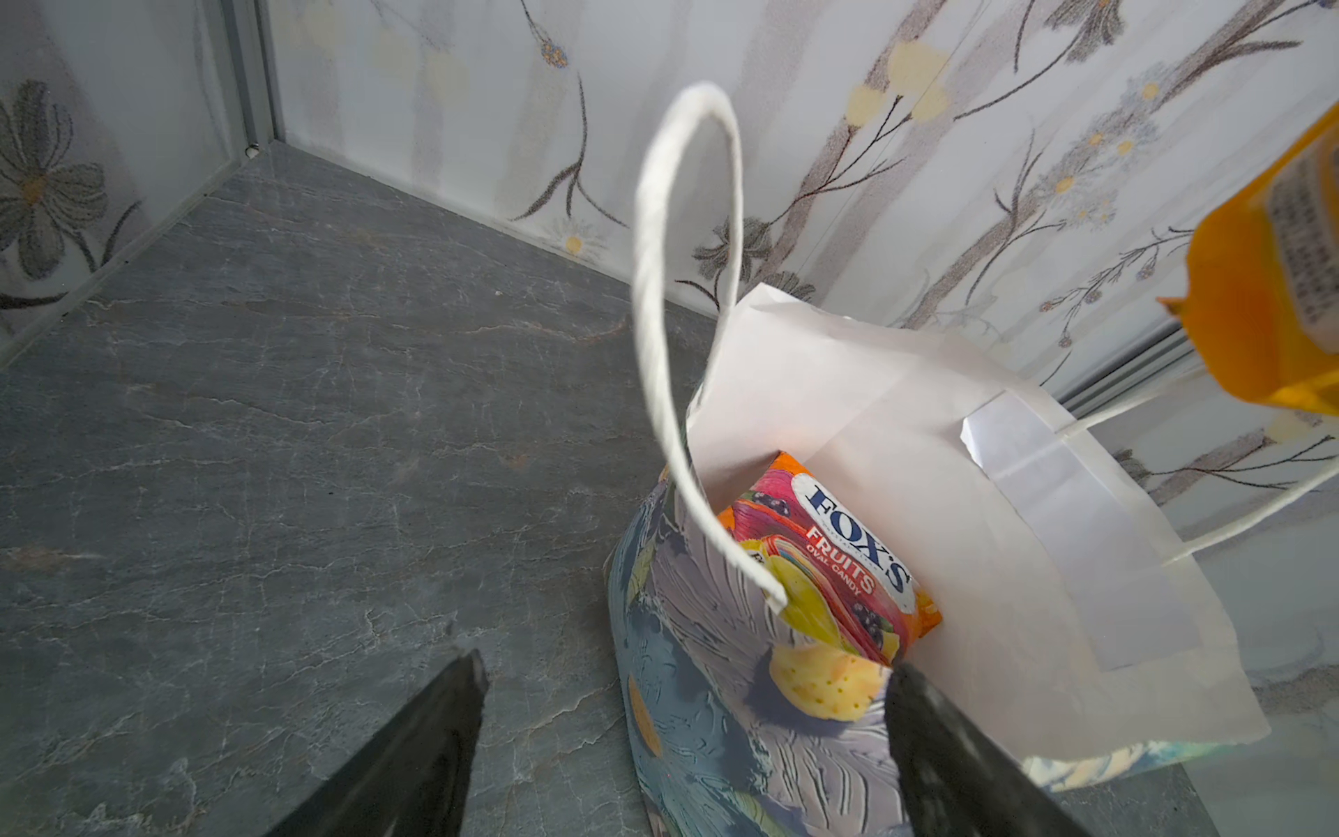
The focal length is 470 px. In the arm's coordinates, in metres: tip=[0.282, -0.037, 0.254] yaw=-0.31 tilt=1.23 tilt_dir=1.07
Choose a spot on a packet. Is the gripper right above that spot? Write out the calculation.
Packet: pixel (858, 605)
Spot straight below the gripper: (476, 794)
Offset right in the image ≈ 0.147 m
Offset up in the image ≈ 0.066 m
Image right, in the arm's axes = (cos(yaw), sin(yaw)) = (cos(-0.31), sin(-0.31)) = (0.952, -0.305)
Image up, in the arm's axes = (-sin(yaw), cos(yaw)) = (0.305, 0.952)
Move = offset right * image right + offset up * image up = 0.147 * (0.952, -0.305) + 0.066 * (0.305, 0.952) = (0.160, 0.018) m
Goal = tip + move = (0.282, -0.037) + (0.160, 0.018) = (0.442, -0.019) m
Distance to move = sqrt(0.160^2 + 0.018^2) = 0.161 m
Lined up (within 0.02 m)? 0.161 >= 0.02, so no
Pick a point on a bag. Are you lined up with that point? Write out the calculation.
Bag: pixel (1081, 652)
Spot straight below the gripper: (476, 794)
Offset right in the image ≈ 0.223 m
Offset up in the image ≈ 0.039 m
Image right, in the arm's axes = (cos(yaw), sin(yaw)) = (cos(-0.31), sin(-0.31)) = (0.952, -0.305)
Image up, in the arm's axes = (-sin(yaw), cos(yaw)) = (0.305, 0.952)
Move = offset right * image right + offset up * image up = 0.223 * (0.952, -0.305) + 0.039 * (0.305, 0.952) = (0.224, -0.031) m
Goal = tip + move = (0.282, -0.037) + (0.224, -0.031) = (0.506, -0.068) m
Distance to move = sqrt(0.224^2 + (-0.031)^2) = 0.226 m
Lined up (within 0.02 m)? 0.226 >= 0.02, so no
